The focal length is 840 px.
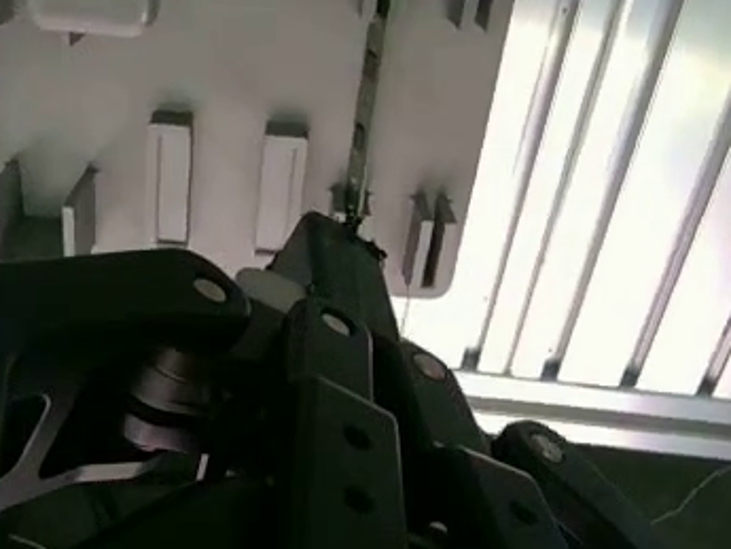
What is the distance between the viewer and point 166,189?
0.35m

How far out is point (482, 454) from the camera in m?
0.11

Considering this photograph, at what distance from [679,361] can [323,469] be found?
0.38 m

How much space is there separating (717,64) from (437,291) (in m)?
0.14

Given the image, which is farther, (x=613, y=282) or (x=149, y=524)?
(x=613, y=282)

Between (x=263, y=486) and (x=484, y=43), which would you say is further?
(x=484, y=43)

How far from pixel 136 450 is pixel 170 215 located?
257 mm

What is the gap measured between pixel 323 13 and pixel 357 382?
0.25 meters

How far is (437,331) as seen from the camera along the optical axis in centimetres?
40.9

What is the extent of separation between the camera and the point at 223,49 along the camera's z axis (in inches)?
13.02

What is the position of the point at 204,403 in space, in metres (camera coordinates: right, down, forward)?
(-0.021, 0.017, 0.109)

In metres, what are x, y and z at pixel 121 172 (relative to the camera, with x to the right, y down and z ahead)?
(-0.104, -0.043, 0.351)

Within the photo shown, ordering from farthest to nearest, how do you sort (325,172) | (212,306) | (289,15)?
(325,172)
(289,15)
(212,306)

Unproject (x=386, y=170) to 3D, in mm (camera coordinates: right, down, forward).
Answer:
(8, -43, 359)

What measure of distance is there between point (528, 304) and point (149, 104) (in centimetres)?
19.6

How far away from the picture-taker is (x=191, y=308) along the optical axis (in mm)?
106

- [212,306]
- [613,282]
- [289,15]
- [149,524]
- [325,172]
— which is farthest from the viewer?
[613,282]

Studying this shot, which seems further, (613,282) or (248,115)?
(613,282)

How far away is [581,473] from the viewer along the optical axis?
12.1cm

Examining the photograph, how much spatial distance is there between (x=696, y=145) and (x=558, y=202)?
0.197 feet

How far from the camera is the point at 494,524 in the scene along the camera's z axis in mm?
91

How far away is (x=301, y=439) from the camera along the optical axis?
0.09 m

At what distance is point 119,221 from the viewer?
361mm
